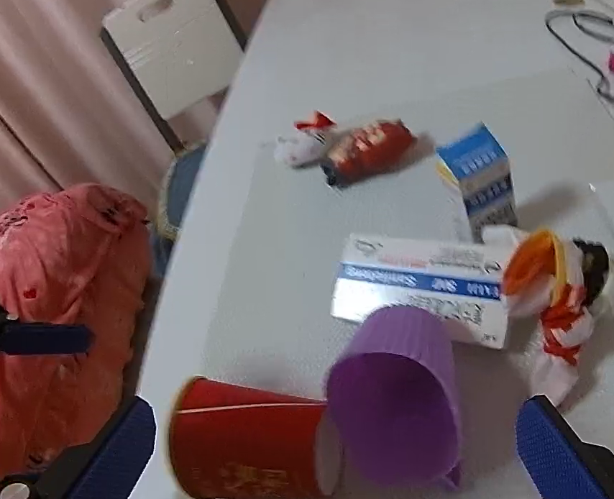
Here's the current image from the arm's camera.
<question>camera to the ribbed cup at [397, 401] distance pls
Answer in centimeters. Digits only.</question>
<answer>21.4</answer>
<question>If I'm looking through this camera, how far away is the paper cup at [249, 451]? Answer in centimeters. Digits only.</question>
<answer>19.5</answer>
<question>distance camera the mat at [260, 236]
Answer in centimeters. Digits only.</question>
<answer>38.5</answer>
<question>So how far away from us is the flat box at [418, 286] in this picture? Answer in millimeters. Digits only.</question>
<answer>249</answer>
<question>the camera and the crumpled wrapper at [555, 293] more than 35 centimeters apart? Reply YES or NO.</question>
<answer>NO.</answer>
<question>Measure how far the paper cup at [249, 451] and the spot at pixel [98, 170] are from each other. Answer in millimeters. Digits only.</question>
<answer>1745</answer>
